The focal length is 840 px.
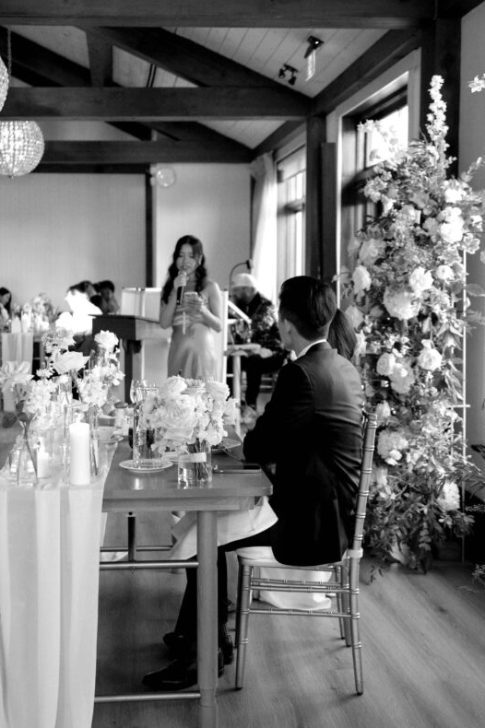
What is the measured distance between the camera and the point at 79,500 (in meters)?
2.37

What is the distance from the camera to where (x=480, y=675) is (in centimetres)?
301

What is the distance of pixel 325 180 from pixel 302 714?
5.14m

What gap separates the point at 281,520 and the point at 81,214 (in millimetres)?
10826

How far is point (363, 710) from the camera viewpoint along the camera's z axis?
275 centimetres

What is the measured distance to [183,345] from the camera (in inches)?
210

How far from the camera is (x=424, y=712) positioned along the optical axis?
8.97 ft

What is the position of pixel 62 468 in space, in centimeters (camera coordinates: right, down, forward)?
(-56, 32, 261)

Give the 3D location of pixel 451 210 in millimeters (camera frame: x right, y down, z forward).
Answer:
(919, -677, 3724)

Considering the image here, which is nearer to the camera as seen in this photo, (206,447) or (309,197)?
(206,447)

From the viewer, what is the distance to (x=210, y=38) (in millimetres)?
7560

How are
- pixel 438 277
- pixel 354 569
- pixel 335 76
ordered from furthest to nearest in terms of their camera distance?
pixel 335 76, pixel 438 277, pixel 354 569

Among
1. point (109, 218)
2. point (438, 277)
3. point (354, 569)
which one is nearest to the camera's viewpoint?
point (354, 569)

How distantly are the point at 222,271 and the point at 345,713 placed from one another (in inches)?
368

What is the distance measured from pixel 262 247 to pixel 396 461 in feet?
22.0

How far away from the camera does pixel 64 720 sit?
2420 millimetres

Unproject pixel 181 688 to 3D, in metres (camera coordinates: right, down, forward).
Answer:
(-0.20, 1.07, 2.83)

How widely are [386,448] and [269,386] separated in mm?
4600

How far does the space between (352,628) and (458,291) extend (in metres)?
1.81

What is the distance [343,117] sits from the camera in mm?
7010

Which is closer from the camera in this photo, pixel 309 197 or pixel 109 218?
pixel 309 197

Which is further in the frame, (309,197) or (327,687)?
(309,197)

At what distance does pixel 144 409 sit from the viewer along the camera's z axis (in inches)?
110
